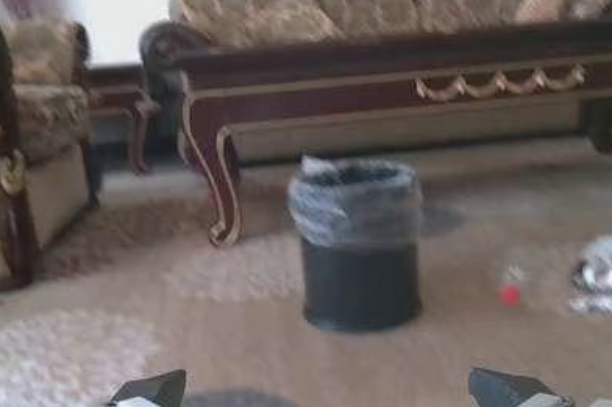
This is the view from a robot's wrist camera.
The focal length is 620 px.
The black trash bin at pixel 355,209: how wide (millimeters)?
198 mm.
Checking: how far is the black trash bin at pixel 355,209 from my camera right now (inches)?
39.9 in.
